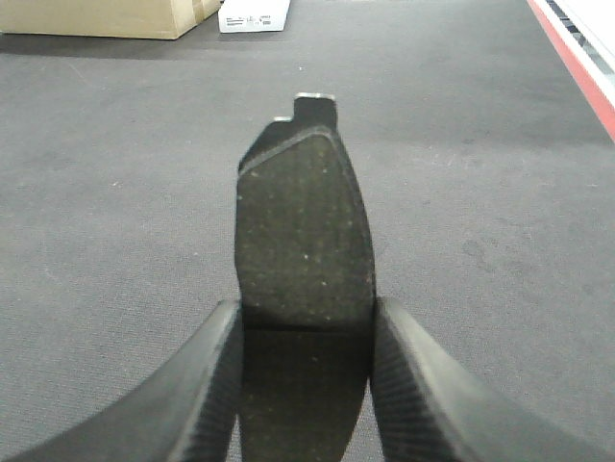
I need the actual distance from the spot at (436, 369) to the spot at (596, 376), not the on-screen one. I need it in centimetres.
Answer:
34.1
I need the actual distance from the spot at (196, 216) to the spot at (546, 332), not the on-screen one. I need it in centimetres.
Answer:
36.1
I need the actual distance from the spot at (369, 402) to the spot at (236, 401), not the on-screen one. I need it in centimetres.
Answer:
24.4
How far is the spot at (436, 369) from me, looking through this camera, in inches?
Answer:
3.5
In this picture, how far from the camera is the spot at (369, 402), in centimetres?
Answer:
33.4
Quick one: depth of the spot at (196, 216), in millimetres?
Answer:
532
